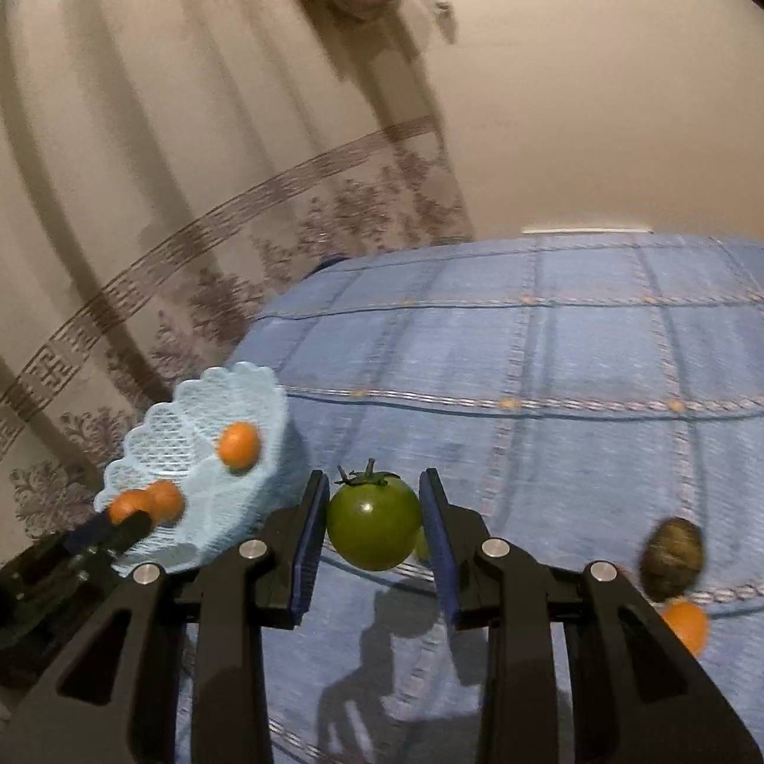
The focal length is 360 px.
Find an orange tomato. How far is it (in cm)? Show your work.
Position in the image: (238, 446)
Opposite edges: (238, 421), (238, 471)
Apparent span = 471 - 421 = 50 px
Actual span ≈ 4.2 cm
Depth = focal length × actual span / apparent span = 360 × 4.2 / 50 = 30.2 cm
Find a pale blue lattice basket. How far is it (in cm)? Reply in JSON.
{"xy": [176, 436], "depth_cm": 33.4}
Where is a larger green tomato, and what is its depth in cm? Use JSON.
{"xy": [375, 515], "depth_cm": 10.8}
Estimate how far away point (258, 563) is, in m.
0.072
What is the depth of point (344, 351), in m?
0.365
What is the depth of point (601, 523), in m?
0.162
